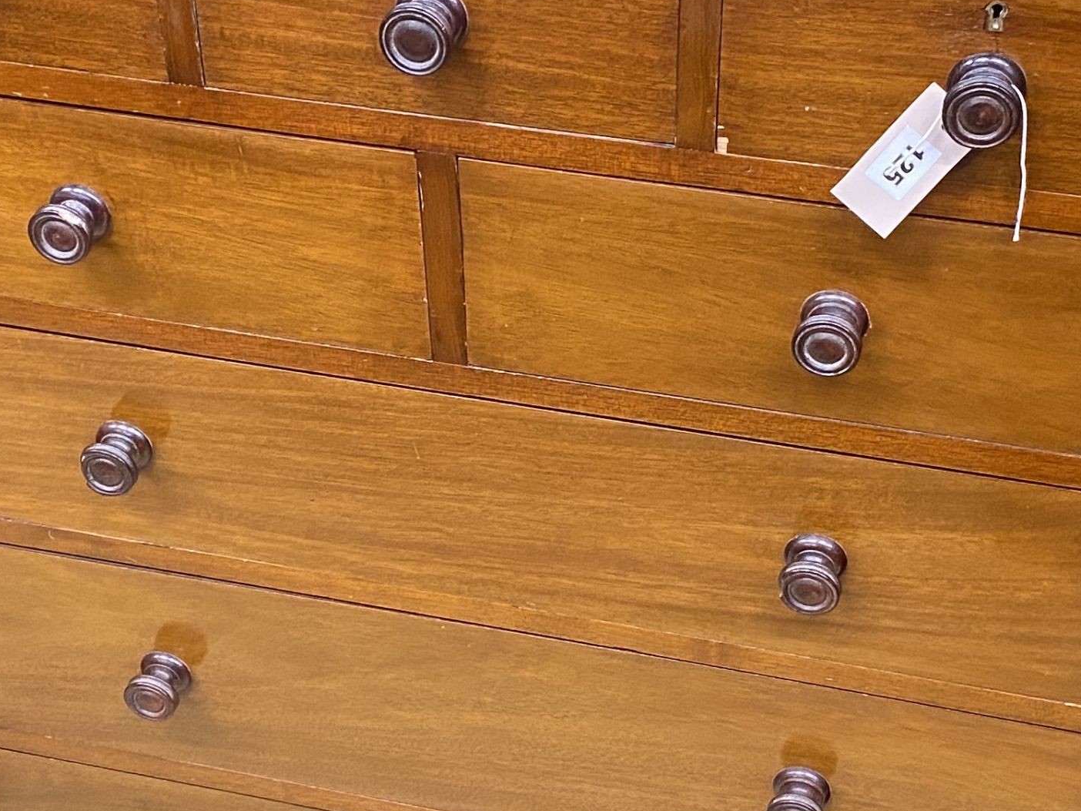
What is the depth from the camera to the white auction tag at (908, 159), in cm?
100.3
